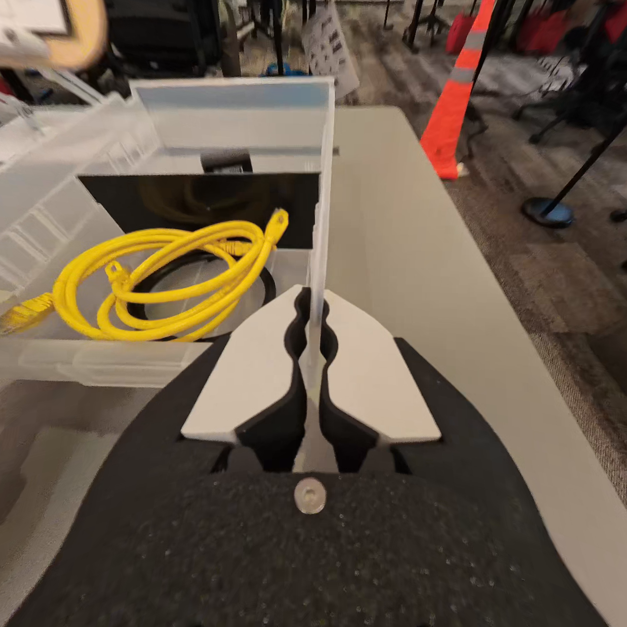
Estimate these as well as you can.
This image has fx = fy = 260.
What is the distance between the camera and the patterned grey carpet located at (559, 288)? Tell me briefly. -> The patterned grey carpet located at (559, 288) appears at a camera distance of 1150 mm.
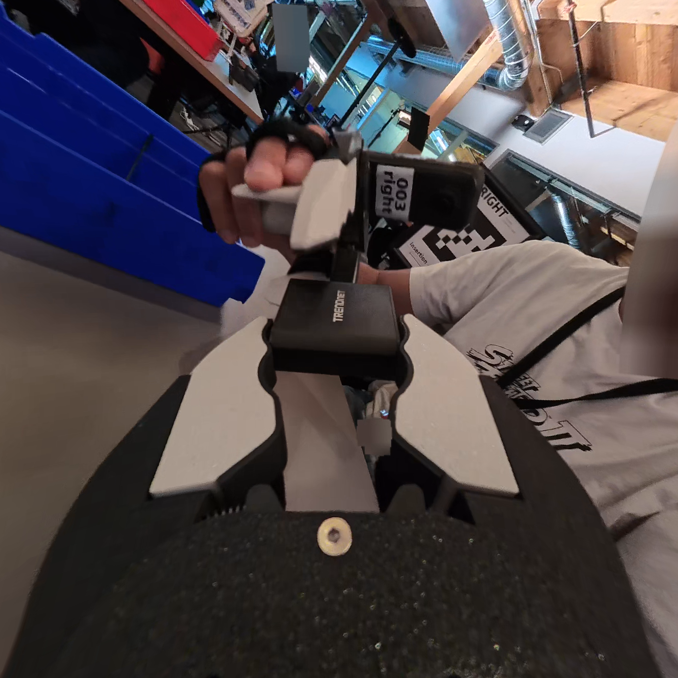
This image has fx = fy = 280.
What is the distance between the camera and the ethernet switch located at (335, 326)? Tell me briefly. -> The ethernet switch located at (335, 326) appears at a camera distance of 114 mm.
